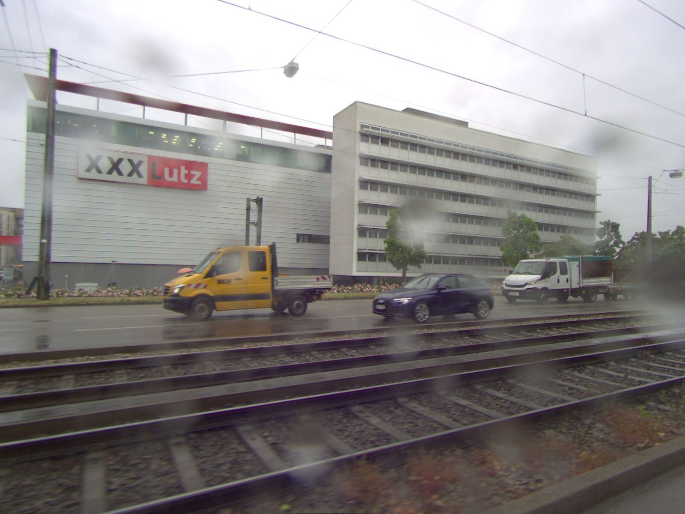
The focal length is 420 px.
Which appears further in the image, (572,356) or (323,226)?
(323,226)

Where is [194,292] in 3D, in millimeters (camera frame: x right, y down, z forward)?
(-4576, 1056, 12912)

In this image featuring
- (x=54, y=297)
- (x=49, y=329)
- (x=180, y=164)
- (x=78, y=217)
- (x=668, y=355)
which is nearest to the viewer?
(x=668, y=355)

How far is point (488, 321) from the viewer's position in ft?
41.2

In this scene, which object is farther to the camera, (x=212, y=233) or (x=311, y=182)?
(x=311, y=182)

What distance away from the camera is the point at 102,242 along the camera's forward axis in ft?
200

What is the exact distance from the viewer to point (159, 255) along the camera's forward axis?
6475 centimetres

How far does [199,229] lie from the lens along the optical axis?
67652 millimetres

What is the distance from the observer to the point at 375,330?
1016cm

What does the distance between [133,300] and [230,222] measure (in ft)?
169

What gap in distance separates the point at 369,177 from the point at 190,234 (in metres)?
29.7

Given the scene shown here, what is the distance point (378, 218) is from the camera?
64.0 m

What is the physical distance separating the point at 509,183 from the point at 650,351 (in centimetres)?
7540

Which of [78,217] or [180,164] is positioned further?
[180,164]

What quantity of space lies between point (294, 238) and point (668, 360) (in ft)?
228

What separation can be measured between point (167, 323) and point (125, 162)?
2351 inches

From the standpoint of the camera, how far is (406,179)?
66.8 m

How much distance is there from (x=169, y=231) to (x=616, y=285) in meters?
59.5

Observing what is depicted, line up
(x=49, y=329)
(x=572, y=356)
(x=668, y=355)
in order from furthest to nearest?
1. (x=49, y=329)
2. (x=668, y=355)
3. (x=572, y=356)

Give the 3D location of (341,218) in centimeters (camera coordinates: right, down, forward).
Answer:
(-11, -565, 6454)

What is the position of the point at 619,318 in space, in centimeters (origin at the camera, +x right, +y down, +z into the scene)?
(884, 188, 1368)

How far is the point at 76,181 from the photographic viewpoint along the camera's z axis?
59.5 m

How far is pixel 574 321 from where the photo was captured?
12404mm
